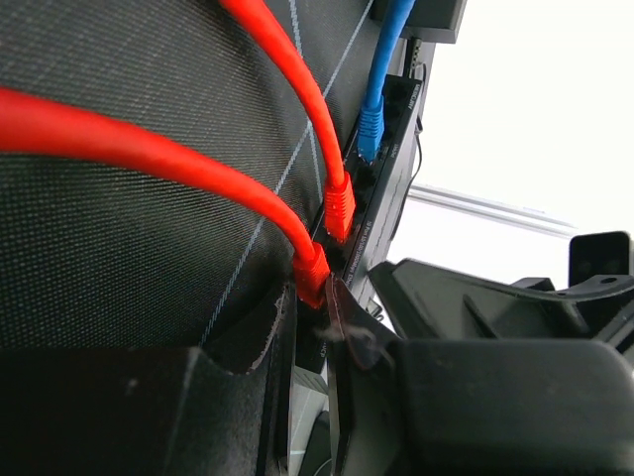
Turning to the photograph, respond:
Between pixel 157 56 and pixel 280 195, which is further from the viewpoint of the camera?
pixel 280 195

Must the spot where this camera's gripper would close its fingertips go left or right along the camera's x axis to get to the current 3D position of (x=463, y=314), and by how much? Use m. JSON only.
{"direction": "right", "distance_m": 0.070}

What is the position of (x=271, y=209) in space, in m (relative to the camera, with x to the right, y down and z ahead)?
(-0.011, -0.007, 0.092)

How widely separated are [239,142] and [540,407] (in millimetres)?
81

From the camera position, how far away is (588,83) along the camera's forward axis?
50.2 cm

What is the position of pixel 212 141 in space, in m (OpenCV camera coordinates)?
(-0.022, -0.021, 0.082)

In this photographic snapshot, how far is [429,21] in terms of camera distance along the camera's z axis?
175 millimetres

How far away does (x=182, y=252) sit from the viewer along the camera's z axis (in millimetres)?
82

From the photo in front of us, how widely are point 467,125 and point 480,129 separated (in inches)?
0.91

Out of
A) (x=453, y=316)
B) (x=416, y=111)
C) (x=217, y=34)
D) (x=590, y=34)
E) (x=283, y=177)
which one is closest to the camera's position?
(x=217, y=34)

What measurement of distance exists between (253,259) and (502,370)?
0.09 m

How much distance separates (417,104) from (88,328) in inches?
7.86

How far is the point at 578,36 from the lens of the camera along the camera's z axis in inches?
18.06

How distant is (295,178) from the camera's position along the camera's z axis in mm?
136

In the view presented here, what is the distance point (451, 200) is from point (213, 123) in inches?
30.38

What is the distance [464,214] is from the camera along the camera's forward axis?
2.625ft

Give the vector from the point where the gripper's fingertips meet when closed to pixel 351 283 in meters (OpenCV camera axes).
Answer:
(0.017, -0.001, 0.010)

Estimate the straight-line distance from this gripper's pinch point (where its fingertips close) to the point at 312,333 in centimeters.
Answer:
1.7

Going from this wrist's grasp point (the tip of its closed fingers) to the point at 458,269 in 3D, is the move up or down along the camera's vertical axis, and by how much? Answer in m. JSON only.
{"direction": "down", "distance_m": 0.038}

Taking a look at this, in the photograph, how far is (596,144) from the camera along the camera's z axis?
572 millimetres

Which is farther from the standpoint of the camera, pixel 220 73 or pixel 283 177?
pixel 283 177

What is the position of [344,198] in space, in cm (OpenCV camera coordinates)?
(1.0, -1.5, 14.2)

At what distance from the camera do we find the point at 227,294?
10.9 cm

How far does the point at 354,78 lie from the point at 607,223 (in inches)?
28.90

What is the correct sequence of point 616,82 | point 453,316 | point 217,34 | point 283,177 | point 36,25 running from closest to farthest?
point 36,25
point 217,34
point 283,177
point 453,316
point 616,82

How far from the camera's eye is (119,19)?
0.05 metres

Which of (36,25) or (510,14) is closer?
(36,25)
